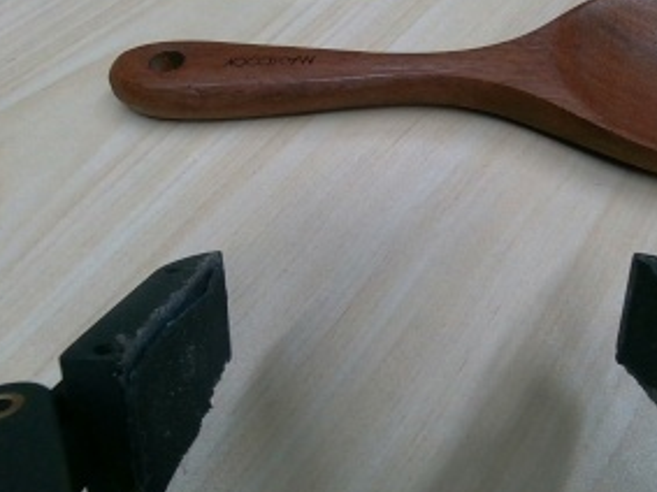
**Question:** Compare the depth of the brown wooden spoon at pixel x=539, y=75 and the surface at x=400, y=411; which is closer to the camera?
**Answer:** surface at x=400, y=411

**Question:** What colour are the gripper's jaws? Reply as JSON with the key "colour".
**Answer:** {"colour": "black"}

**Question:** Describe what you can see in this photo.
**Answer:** A wooden utensil with a hole near the end of its handle lies across the top of the view, its wide end cut off at the right edge. It rests on a pale surface with a wood-grain pattern. The two dark jaws of a gripper reach in from the lower left and the right edge.

**Question:** Find the depth of the surface at x=465, y=346. (Unit: centimetres) Round it. Number only.
**Answer:** 11

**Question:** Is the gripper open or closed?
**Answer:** The gripper is open, with a wide gap between its jaws.

**Question:** What's the depth to the surface at x=463, y=279 (centimetres)? Round it. Number only.
**Answer:** 12

**Question:** Where along the depth axis is the surface at x=156, y=207, counting from the camera (centimetres)? Round it. Number only.
**Answer:** 14

